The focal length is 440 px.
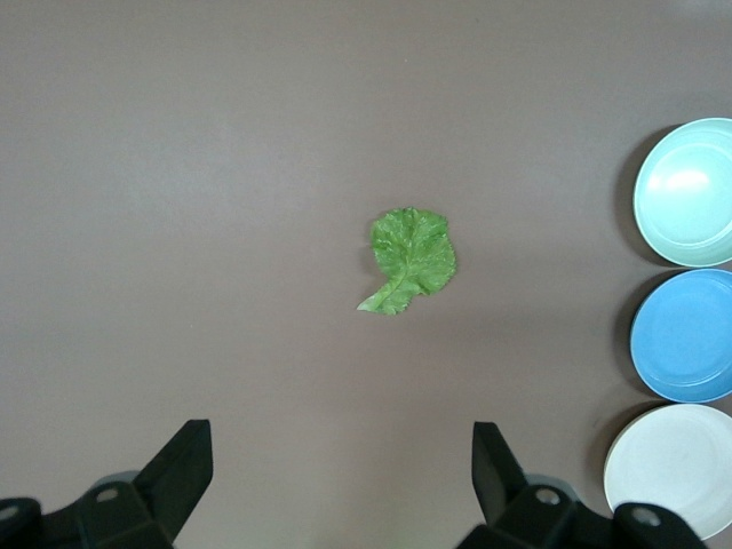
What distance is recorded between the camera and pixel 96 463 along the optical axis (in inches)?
26.44

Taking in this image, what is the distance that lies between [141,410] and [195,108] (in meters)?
0.444

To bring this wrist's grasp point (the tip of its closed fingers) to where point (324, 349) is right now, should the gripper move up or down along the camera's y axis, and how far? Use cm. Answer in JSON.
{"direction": "down", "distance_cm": 4.0}

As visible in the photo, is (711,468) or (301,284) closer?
(301,284)

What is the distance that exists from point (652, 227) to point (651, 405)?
0.274m

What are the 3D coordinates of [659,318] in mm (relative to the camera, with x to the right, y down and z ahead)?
(421, 57, 638)

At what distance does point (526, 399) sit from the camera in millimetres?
665

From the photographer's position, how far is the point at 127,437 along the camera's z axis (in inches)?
26.18

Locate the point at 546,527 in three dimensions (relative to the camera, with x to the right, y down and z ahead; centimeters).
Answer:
(3.8, 5.3, 9.4)

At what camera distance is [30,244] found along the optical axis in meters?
0.618

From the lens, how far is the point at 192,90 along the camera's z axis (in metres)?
0.588

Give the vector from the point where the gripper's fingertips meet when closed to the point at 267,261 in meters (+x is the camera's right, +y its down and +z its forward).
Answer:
(-0.134, -0.088, 0.462)

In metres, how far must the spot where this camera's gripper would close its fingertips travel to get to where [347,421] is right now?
0.524

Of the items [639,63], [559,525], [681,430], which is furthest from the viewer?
[681,430]

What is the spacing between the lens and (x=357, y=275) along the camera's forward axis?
0.631 meters

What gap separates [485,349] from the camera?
2.138 feet

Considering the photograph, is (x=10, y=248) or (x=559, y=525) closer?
(x=559, y=525)

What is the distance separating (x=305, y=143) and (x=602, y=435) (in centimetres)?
61.8

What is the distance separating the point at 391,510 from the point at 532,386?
0.293m

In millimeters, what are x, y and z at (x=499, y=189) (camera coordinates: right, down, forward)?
(180, -125, 615)

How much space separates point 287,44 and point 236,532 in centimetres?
72.5

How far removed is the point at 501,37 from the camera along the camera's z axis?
583mm

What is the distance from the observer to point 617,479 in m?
0.673

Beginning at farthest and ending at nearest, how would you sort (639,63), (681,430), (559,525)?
1. (681,430)
2. (639,63)
3. (559,525)

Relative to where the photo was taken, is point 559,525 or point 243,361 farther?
point 243,361

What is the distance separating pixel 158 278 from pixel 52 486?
0.374 metres

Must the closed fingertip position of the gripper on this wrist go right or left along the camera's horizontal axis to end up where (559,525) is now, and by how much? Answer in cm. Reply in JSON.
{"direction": "right", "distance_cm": 5.1}
